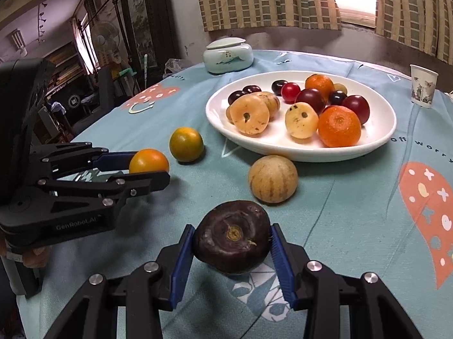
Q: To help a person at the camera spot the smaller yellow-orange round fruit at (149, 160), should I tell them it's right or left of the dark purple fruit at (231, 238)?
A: left
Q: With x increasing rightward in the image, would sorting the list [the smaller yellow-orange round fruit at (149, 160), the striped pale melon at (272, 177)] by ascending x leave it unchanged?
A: yes
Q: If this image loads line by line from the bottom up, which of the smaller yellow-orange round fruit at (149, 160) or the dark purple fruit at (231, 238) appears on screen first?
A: the dark purple fruit
